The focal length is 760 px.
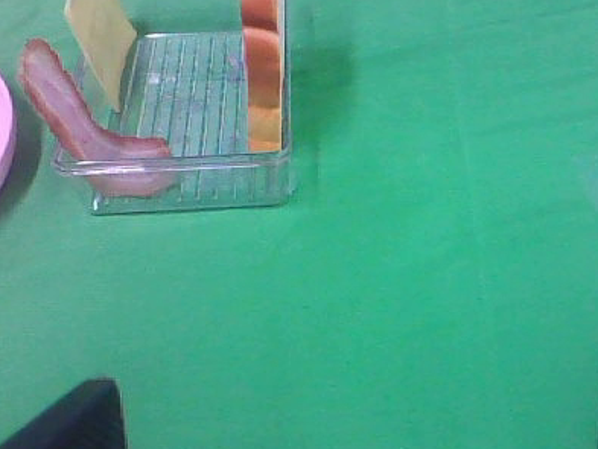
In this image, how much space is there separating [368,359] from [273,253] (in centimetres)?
8.8

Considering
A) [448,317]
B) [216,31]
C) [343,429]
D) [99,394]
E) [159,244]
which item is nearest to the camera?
[99,394]

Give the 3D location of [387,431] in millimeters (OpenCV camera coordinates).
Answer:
(43, 100, 365)

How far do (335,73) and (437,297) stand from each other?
0.198m

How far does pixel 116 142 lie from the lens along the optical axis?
467 mm

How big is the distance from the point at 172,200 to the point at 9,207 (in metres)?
0.098

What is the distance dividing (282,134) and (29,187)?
0.159 meters

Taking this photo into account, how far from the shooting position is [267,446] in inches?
14.40

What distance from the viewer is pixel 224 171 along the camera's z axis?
45.4 centimetres

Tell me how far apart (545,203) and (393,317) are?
0.404ft

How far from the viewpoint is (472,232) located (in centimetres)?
43.8

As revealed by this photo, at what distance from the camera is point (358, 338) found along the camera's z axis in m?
0.398

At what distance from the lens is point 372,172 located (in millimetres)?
474

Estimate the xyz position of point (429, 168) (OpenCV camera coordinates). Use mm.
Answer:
(82, -35, 472)

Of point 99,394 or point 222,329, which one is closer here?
point 99,394

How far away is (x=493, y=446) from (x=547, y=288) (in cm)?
9.8

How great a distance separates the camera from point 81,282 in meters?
0.435

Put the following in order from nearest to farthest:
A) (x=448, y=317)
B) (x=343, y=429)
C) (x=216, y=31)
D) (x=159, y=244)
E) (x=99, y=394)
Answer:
1. (x=99, y=394)
2. (x=343, y=429)
3. (x=448, y=317)
4. (x=159, y=244)
5. (x=216, y=31)

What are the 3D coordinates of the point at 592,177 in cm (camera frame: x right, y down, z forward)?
(18.0, -2.9, 45.8)

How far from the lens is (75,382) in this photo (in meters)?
0.396

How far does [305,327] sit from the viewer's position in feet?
1.329

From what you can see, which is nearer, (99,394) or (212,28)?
(99,394)
